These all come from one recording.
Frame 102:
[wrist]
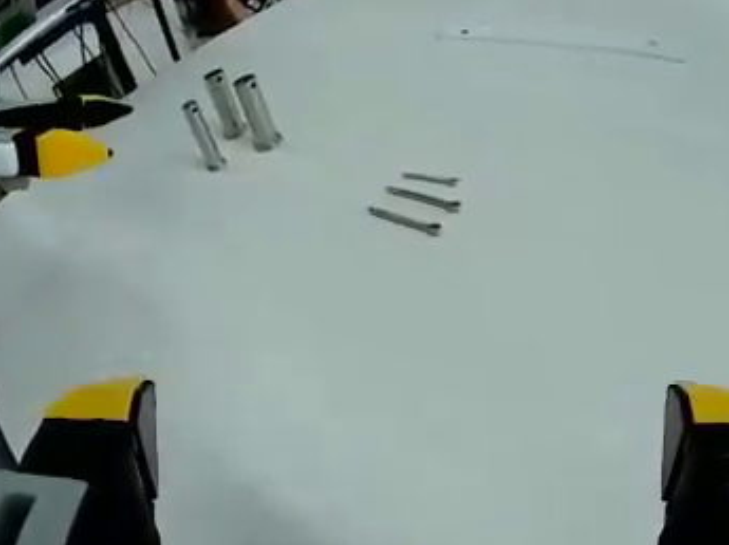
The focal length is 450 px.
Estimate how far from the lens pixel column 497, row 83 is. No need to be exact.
Roughly 14 in.
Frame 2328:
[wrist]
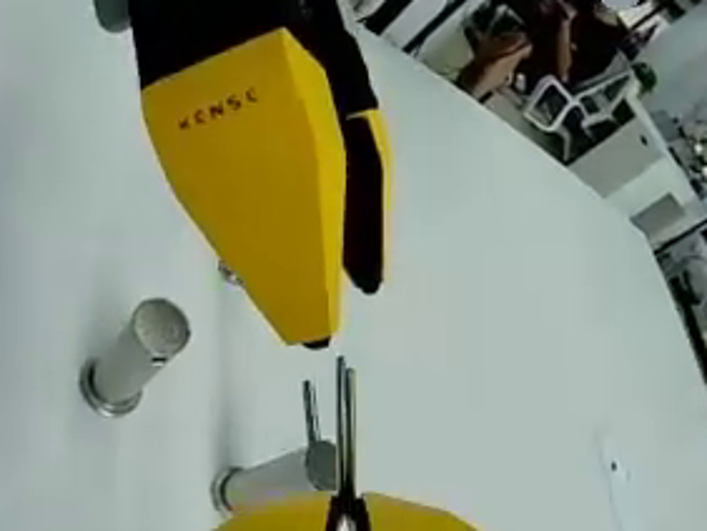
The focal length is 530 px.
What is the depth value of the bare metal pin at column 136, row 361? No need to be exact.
Roughly 6 in from the viewpoint.
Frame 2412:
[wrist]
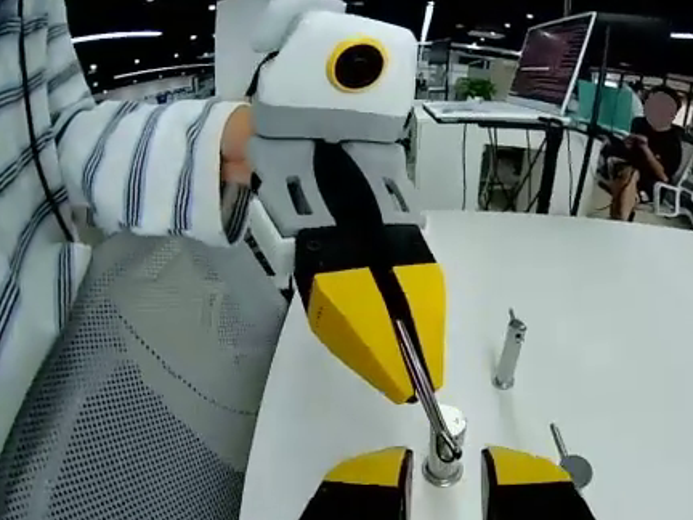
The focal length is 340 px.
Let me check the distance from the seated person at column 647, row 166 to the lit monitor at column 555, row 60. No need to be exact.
It comes to 65 in.
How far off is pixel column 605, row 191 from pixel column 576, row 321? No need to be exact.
Best guess: 84 in.
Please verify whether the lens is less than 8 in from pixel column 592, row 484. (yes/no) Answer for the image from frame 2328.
No
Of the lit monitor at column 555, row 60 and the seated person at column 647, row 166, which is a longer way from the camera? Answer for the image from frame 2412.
The seated person is further away.
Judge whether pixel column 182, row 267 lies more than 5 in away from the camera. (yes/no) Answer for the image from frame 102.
Yes
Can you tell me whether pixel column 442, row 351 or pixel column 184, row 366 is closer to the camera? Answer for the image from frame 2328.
Pretty sure it's pixel column 184, row 366.
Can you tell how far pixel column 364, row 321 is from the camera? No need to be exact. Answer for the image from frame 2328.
12 in, roughly.
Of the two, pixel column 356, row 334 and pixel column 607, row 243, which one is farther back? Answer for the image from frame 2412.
Looks like pixel column 607, row 243.
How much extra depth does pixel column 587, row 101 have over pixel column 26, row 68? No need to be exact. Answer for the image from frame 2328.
Just about 118 in.
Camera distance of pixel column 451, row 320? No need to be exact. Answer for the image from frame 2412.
Looks like 12 in.
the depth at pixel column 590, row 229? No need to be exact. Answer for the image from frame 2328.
I'd estimate 29 in.
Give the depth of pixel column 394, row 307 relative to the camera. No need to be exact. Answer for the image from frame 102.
Roughly 9 in from the viewpoint.
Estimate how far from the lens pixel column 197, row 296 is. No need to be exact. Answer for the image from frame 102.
It's 10 in away.
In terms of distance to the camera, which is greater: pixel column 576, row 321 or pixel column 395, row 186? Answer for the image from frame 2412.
Pixel column 576, row 321 is more distant.
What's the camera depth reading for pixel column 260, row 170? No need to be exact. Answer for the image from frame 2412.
About 6 in.
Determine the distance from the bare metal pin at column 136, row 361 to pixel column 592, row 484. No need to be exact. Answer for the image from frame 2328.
It comes to 16 in.
